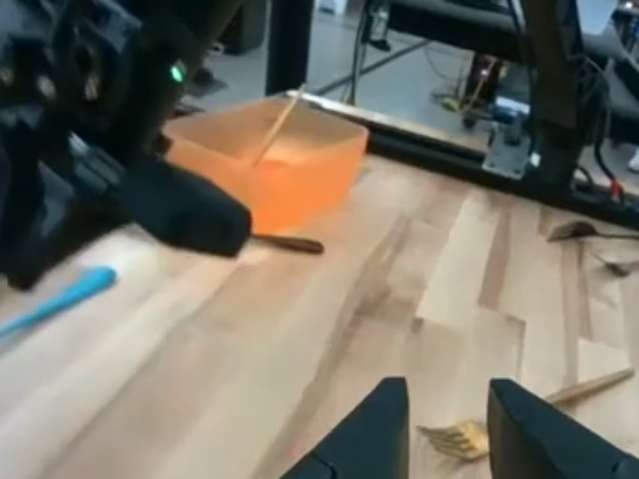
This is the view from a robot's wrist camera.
In which direction and by how much should the end effector translate sideways to align with the orange bin seen at (293, 185)?
1) left by 10 centimetres
2) right by 10 centimetres
Answer: 1) left by 10 centimetres
How much more forward travel do the fingers need to be level with the orange bin seen at (293, 185)?
1) 43 centimetres
2) 73 centimetres
Answer: 1) 43 centimetres
